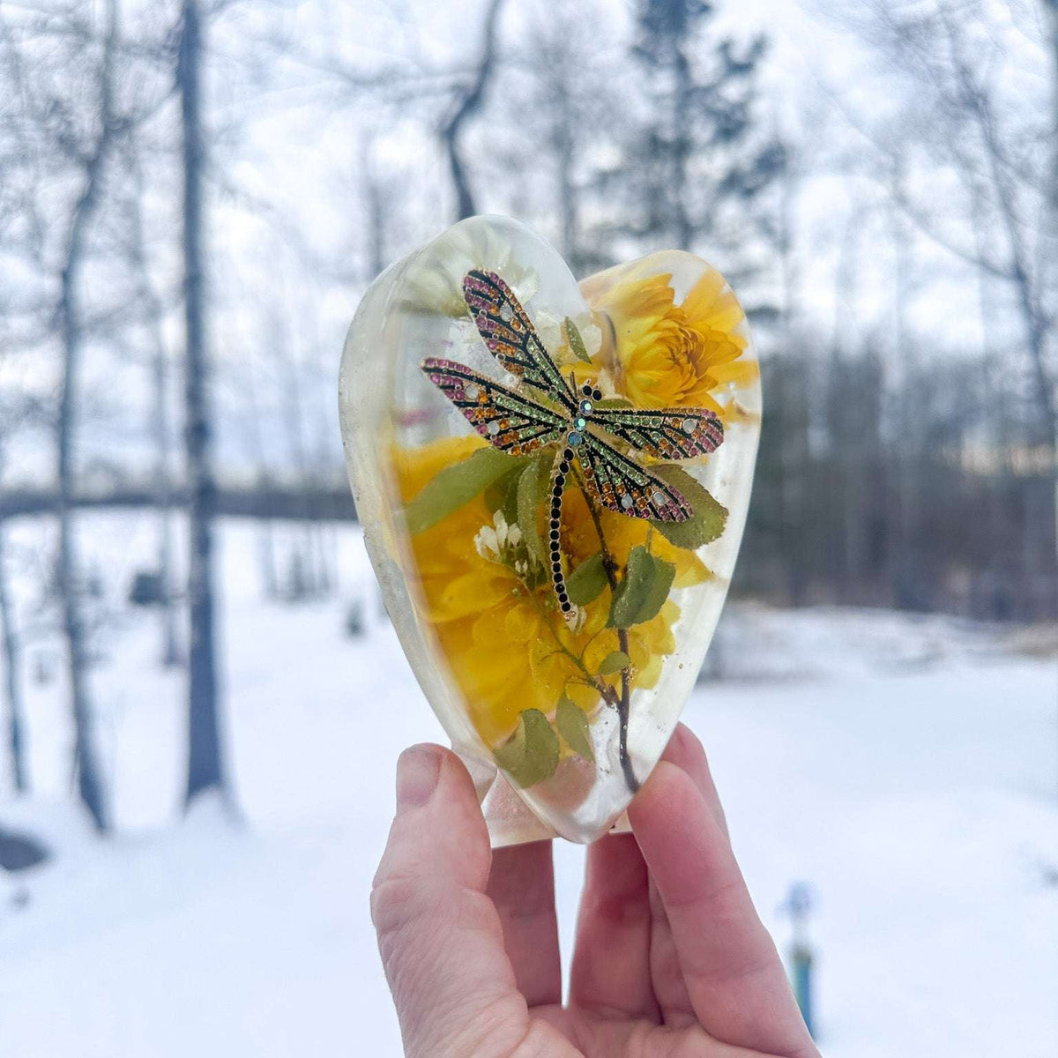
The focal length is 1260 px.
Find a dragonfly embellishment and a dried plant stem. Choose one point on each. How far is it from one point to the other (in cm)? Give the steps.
Dragonfly embellishment: pixel (567, 422), depth: about 24.4 cm
Dried plant stem: pixel (622, 642), depth: about 25.1 cm
Offset across the image: about 4.5 cm
Depth offset = 25.1 - 24.4 = 0.7 cm
Straight-line distance = sqrt(offset across the image^2 + depth offset^2) = sqrt(4.5^2 + 0.7^2) = 4.6 cm
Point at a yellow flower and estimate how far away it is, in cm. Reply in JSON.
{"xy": [522, 604], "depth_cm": 24.2}
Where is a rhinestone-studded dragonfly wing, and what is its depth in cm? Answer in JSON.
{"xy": [495, 408], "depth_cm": 23.6}
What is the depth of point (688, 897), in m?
0.266
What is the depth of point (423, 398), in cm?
23.6
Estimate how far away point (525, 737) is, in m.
0.245
